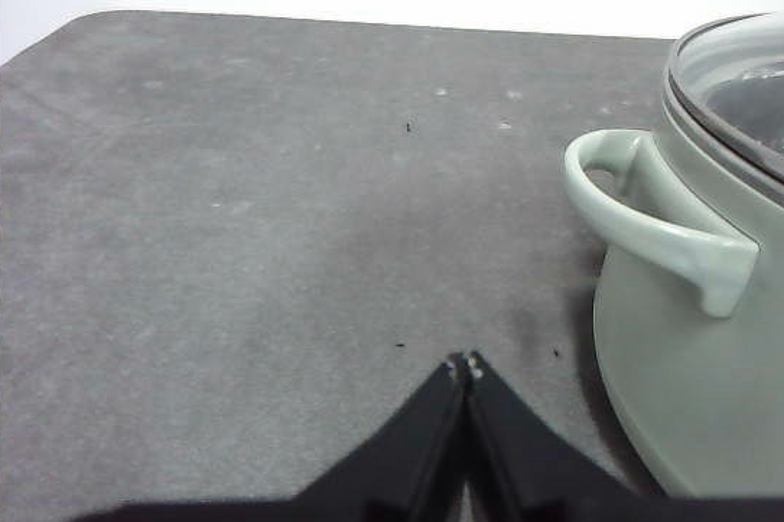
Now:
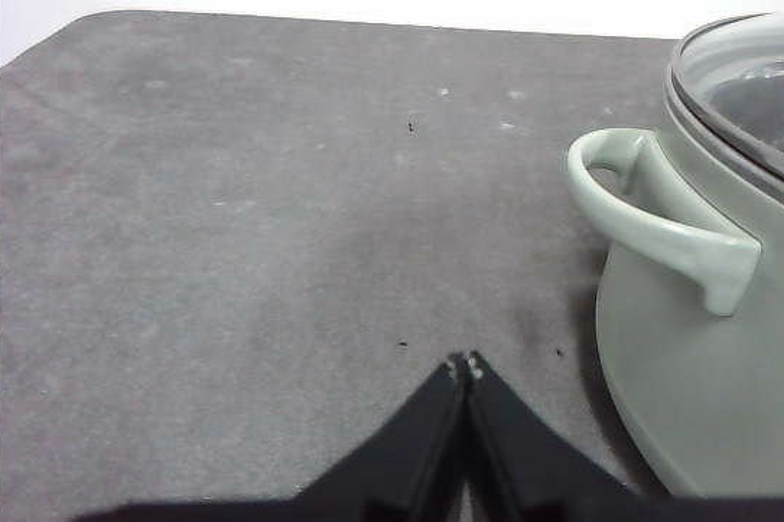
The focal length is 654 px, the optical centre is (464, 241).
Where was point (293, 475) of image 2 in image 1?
[290, 477]
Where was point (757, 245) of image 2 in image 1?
[754, 247]
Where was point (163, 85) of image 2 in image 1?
[161, 86]
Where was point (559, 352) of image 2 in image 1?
[557, 353]
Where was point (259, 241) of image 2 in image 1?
[256, 242]
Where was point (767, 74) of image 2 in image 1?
[765, 74]
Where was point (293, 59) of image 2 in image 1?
[291, 60]
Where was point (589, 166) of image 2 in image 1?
[586, 167]
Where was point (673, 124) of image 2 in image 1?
[670, 125]
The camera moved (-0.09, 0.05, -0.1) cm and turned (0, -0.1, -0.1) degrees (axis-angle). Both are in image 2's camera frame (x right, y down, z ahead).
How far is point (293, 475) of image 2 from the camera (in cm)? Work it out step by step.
Match in image 1: (290, 477)
Lens distortion: small
Corrected for the turn = (290, 477) rotated by (0, 0.1, 0.1) degrees = (291, 477)
Shift in x = 291 - 293 = -2 px, too small to triangulate
Estimated depth ≈ 24.3 cm
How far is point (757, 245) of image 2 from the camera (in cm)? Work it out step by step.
Match in image 1: (754, 247)
Lens distortion: small
Corrected for the turn = (754, 247) rotated by (0, 0.1, 0.1) degrees = (755, 248)
Shift in y = 248 - 245 = 3 px, too small to triangulate
Estimated depth ≈ 17.2 cm
